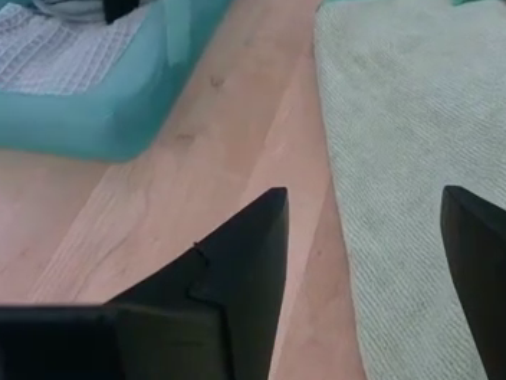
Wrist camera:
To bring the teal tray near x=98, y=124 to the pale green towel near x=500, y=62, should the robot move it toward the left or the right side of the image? right
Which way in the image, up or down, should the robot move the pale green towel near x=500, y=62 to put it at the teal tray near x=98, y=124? down
